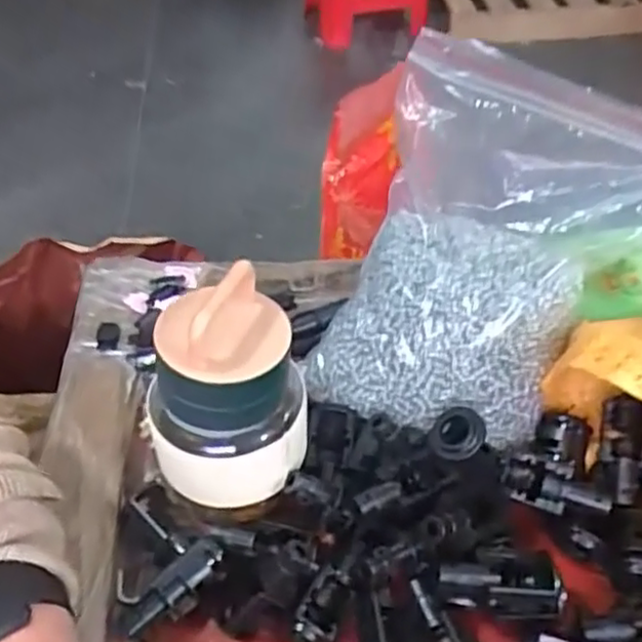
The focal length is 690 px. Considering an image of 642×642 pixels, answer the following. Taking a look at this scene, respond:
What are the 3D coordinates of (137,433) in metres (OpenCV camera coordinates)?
(-0.106, 0.065, 0.397)

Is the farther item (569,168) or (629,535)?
(569,168)

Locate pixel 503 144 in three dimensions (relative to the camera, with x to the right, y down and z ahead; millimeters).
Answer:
(97, -94, 365)

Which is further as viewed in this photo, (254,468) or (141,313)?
(141,313)

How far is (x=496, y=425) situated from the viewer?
355 millimetres

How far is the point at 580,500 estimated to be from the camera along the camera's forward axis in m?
0.332

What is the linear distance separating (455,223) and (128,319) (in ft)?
0.712

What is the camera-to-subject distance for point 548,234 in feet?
1.189

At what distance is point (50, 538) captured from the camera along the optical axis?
0.872 ft

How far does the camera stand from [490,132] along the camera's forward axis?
35.8 cm

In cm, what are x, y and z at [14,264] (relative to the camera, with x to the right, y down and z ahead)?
(-34.0, -6.3, 76.2)

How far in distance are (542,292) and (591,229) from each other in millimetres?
47

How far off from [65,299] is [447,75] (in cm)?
59.7

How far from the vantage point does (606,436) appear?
0.359 m

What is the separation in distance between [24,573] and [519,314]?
24.2 centimetres

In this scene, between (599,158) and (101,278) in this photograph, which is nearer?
(599,158)

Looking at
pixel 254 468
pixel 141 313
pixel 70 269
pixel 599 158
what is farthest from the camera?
pixel 70 269

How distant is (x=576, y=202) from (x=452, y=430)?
0.449 ft

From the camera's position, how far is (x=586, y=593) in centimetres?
34.4

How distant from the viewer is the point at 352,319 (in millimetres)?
374

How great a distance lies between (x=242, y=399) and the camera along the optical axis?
0.297m

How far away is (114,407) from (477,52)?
0.273 meters

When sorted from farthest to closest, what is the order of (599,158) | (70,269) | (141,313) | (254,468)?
(70,269) > (141,313) > (599,158) > (254,468)
